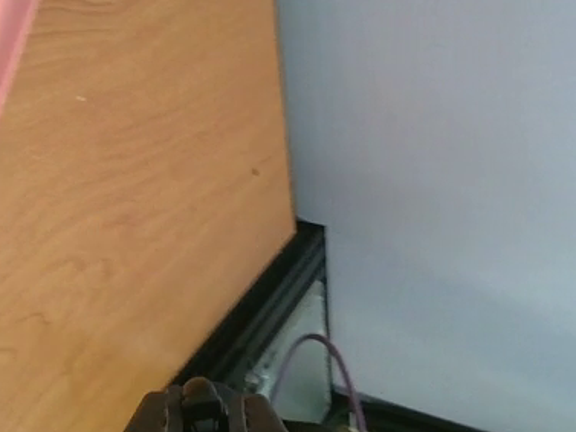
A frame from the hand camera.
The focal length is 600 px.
[request] ok so pixel (31, 55) and pixel (281, 66), which one is further away from the camera in this shot
[reply] Pixel (281, 66)
[request] How far into the scene is pixel (478, 121), counting from the camera?
[reply] Roughly 62.0 cm
[request] Pixel (376, 22) is it farther from camera than pixel (240, 60)? Return a boolean.
[reply] True
[request] What's the camera's distance to pixel (280, 373)?
[reply] Roughly 69.2 cm
[request] Please tell me the depth of pixel (317, 208) as seen from the camera.
[reply] Roughly 74.9 cm
